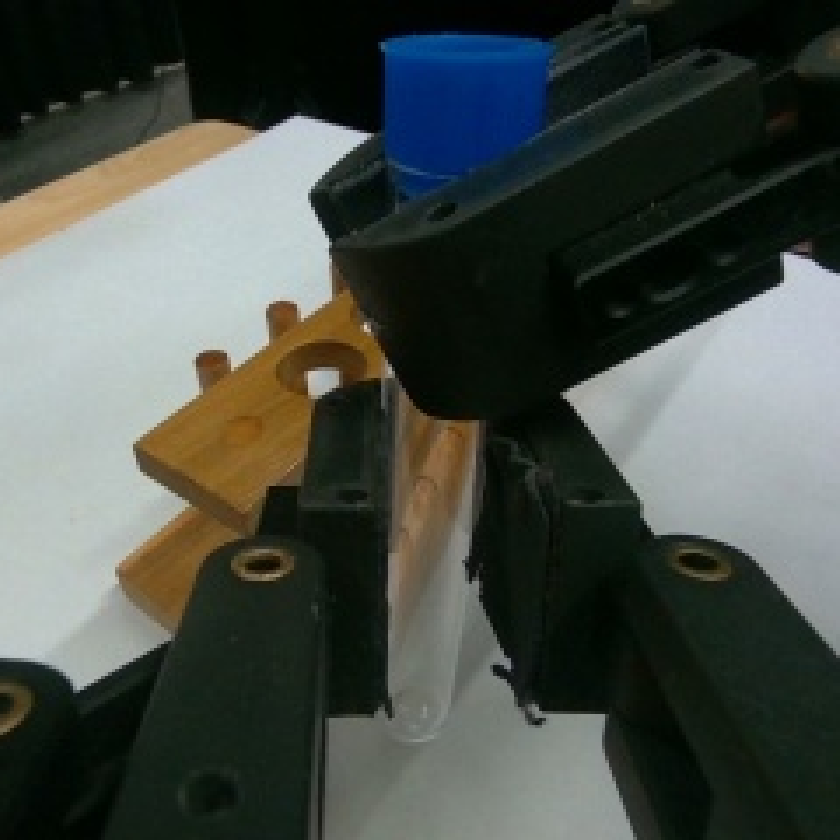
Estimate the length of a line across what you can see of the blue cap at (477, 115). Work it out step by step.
True size ≈ 1.6 cm
Edge pixels: (386, 115), (544, 115)
Size in the image = 544 - 386 = 158 px
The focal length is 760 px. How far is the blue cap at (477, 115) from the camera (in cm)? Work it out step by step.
Distance = focal length * true size / size in the image = 760 * 1.6 / 158 = 7.7 cm
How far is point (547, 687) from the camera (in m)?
0.082
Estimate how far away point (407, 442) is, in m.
0.085
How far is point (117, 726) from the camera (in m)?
0.068
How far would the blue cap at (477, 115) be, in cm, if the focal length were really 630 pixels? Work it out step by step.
Distance = focal length * true size / size in the image = 630 * 1.6 / 158 = 6.4 cm
